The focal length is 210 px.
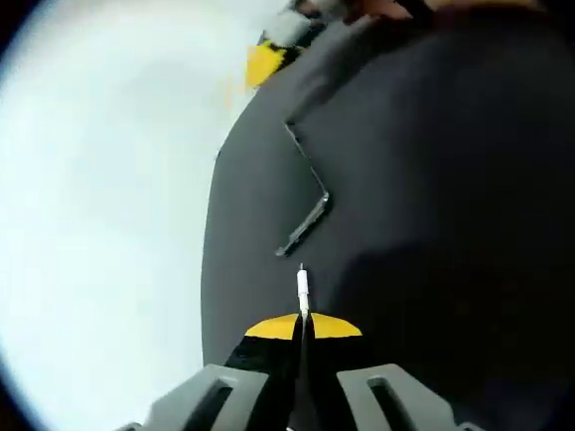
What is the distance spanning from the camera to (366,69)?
153 mm

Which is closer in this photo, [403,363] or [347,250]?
[403,363]

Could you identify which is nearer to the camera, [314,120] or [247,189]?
[314,120]

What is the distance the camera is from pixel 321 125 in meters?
0.192

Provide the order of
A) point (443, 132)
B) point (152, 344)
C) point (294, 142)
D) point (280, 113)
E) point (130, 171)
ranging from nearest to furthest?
point (443, 132) < point (294, 142) < point (280, 113) < point (152, 344) < point (130, 171)

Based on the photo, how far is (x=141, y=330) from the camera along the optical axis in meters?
0.317

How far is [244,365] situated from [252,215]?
0.222 m

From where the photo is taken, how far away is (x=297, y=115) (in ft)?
0.786

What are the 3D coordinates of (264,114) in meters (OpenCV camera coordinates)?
(-0.042, -0.179, 0.344)

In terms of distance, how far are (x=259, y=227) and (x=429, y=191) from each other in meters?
0.190

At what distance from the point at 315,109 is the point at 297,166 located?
6.9 cm

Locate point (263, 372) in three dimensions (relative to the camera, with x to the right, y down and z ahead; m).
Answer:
(-0.009, 0.053, 0.056)

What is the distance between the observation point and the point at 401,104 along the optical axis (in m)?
0.117

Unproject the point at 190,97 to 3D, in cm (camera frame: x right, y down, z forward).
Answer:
(-37.7, -44.9, 65.2)

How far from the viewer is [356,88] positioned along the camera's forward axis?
160 millimetres

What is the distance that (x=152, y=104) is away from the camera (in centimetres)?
53.6

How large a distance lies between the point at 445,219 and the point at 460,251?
0.060 feet

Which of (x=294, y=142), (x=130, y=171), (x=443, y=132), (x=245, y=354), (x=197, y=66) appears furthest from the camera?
(x=197, y=66)

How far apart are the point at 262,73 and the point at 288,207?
125mm

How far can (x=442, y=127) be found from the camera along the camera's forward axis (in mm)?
90

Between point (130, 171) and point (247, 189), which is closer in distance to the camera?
point (247, 189)

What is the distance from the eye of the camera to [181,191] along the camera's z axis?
515mm

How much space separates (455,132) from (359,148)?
0.073 metres
